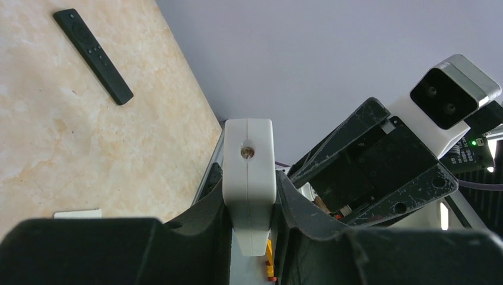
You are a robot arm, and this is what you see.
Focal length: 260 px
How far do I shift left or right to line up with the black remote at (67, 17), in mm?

left 272mm

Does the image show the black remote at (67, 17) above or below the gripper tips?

above

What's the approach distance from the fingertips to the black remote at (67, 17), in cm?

29.1cm

